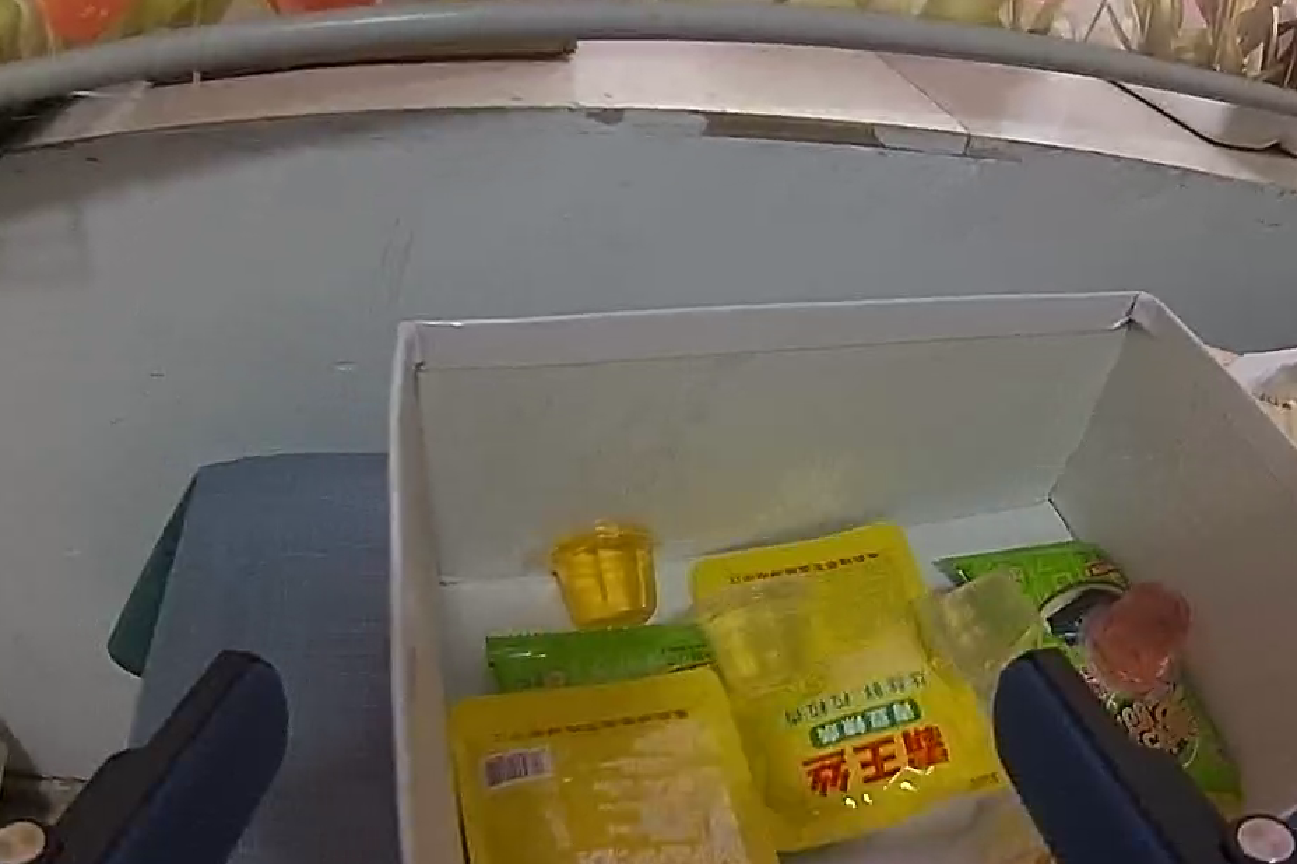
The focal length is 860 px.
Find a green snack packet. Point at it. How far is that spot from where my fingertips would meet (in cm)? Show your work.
Where the fingertips would meet: pixel (646, 632), depth ≈ 13.1 cm
Green snack packet: pixel (589, 654), depth ≈ 28.9 cm
Ahead = object depth - fingertip depth = 28.9 - 13.1 = 15.8 cm
Right of the fingertips ≈ -2.0 cm
Down from the fingertips ≈ 5.0 cm
Distance = sqrt(ahead^2 + right^2 + down^2) = sqrt(15.8^2 + (-2.0)^2 + 5.0^2) = 16.7 cm
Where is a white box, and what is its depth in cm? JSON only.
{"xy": [1069, 415], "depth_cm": 34.1}
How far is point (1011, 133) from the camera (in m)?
0.422
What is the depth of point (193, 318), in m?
0.402
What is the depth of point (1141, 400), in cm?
31.6
